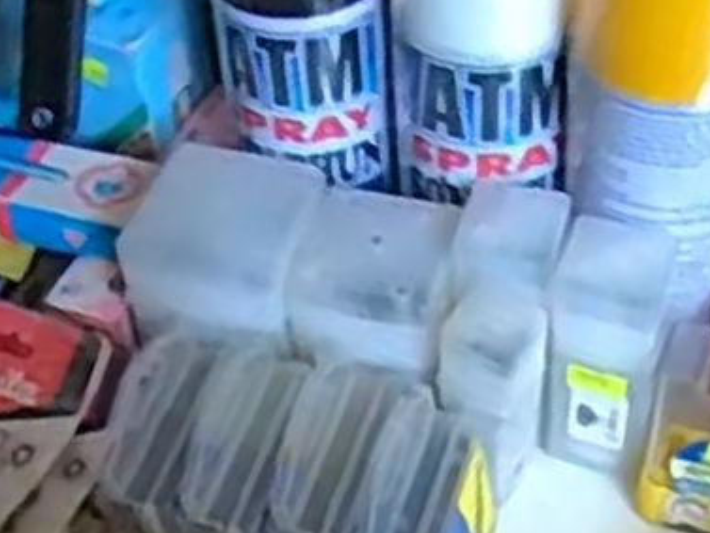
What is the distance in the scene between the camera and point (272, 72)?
50.7cm

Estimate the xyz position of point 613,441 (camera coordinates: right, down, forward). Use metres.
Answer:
(0.092, 0.063, 0.514)

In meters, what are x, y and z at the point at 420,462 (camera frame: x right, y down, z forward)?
(0.022, 0.065, 0.472)

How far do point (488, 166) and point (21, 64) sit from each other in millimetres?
193

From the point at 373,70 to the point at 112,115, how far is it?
11.8 cm

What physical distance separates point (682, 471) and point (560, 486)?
60mm

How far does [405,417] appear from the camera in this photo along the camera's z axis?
0.471 metres

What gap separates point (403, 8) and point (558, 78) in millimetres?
58

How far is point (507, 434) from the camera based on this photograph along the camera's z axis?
492 mm

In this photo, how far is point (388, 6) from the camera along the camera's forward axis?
0.494m

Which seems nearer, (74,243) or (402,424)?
(402,424)

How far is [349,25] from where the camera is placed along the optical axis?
0.495 m

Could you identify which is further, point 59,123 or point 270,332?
point 59,123

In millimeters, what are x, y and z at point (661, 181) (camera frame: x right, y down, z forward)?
(102, -28, 474)

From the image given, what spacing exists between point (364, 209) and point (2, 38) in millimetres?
166

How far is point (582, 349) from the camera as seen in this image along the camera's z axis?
485 mm

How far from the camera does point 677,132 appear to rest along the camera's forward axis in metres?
0.462

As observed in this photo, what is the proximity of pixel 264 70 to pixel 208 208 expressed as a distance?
0.053 meters

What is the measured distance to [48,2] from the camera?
0.551 m

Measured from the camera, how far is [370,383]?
19.34 inches

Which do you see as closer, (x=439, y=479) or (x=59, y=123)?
(x=439, y=479)
